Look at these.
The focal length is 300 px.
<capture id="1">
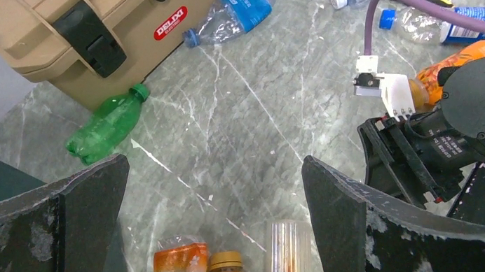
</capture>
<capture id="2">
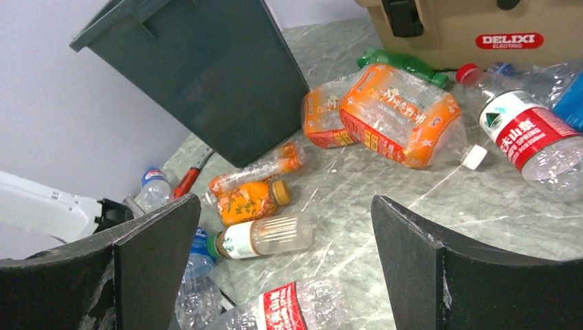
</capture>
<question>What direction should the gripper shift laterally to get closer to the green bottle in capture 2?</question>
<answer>right</answer>
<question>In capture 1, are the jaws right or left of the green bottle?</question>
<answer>right</answer>
